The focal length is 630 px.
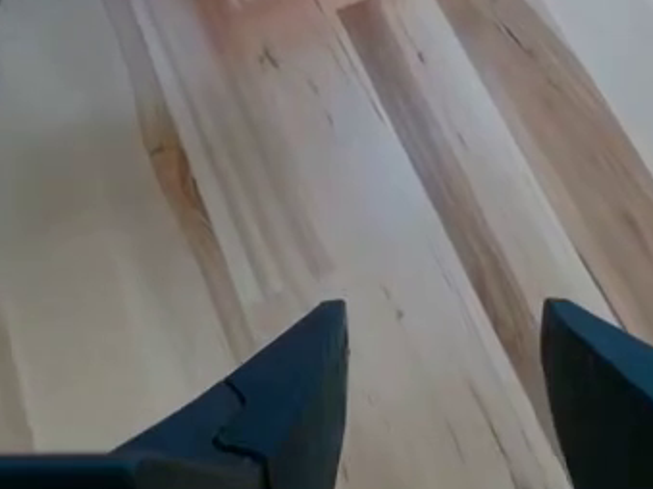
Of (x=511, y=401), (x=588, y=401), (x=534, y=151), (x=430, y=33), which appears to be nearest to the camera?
(x=588, y=401)

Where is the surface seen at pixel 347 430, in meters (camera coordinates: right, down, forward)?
(0.009, 0.070, 0.240)

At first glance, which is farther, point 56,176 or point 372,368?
point 56,176

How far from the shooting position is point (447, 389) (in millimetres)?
237

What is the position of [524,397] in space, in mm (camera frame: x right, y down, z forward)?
(75, 58, 232)

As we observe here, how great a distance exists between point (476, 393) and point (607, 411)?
6.48 inches

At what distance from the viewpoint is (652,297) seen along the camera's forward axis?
234 millimetres

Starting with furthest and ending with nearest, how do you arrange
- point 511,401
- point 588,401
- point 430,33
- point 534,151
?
point 430,33
point 534,151
point 511,401
point 588,401

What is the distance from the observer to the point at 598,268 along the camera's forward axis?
240mm

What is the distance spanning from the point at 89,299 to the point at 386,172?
13.3cm

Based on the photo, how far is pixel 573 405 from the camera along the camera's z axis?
8.8 centimetres

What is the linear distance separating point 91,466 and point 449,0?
28.1 centimetres

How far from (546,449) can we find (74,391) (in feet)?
0.602

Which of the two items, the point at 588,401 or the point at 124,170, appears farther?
the point at 124,170

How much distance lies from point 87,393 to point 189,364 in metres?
0.042

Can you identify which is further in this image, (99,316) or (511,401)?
(99,316)

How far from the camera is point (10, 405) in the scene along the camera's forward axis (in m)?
0.263

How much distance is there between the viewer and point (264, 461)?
6.3 centimetres

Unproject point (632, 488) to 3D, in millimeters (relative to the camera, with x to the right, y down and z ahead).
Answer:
(36, 29, 71)

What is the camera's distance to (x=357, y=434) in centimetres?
23.9

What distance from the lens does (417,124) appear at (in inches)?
10.50

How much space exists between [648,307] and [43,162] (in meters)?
0.263

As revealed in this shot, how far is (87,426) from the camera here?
10.06 inches
